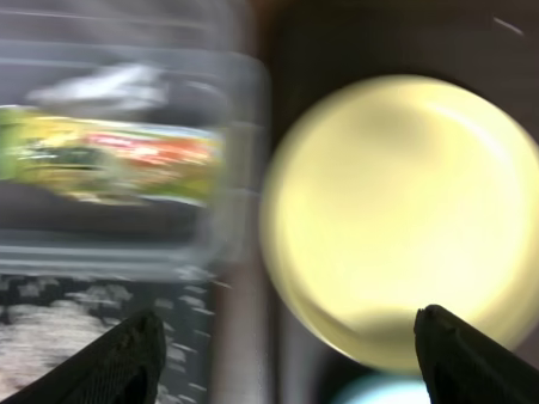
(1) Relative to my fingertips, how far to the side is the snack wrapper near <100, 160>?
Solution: Left 11.2 centimeters
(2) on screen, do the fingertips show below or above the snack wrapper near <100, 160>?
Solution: Below
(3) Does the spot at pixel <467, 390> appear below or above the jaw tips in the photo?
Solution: Below
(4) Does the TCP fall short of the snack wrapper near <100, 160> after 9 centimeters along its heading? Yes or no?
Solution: Yes
